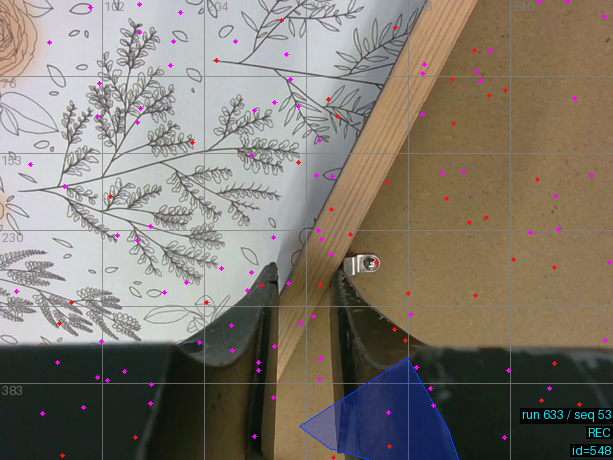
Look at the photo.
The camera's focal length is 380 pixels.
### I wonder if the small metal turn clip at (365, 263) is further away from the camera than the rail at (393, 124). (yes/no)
Yes.

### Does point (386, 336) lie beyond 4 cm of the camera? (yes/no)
Yes.

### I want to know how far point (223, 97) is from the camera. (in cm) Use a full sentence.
Looking through the camera, point (223, 97) is about 15.0 cm away.

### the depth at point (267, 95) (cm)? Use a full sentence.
Point (267, 95) sits 14.9 cm from the camera.

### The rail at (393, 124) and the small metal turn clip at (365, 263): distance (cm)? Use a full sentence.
Between the rail at (393, 124) and the small metal turn clip at (365, 263), the distance is 5.7 cm.

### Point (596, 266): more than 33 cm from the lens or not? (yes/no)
No.

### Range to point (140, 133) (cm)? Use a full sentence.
By my estimate, point (140, 133) is 15.4 cm from the camera.

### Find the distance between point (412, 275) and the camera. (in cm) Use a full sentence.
Measured from the camera, point (412, 275) is 15.9 cm away.

